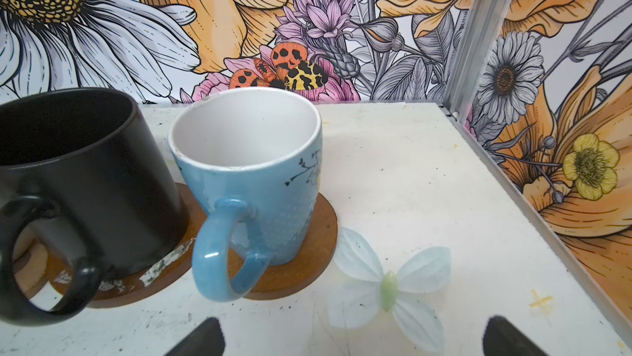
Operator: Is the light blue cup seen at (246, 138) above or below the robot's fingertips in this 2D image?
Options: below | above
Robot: above
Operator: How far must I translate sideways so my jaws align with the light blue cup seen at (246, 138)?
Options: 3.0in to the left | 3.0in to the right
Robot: 3.0in to the left
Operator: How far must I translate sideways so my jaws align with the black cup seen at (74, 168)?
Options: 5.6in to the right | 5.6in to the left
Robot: 5.6in to the left
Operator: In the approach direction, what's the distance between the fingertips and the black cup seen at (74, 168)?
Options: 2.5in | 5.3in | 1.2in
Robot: 2.5in
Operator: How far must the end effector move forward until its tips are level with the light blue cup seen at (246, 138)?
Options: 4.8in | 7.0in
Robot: 4.8in
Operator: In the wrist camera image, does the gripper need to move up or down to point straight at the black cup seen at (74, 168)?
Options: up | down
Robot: up
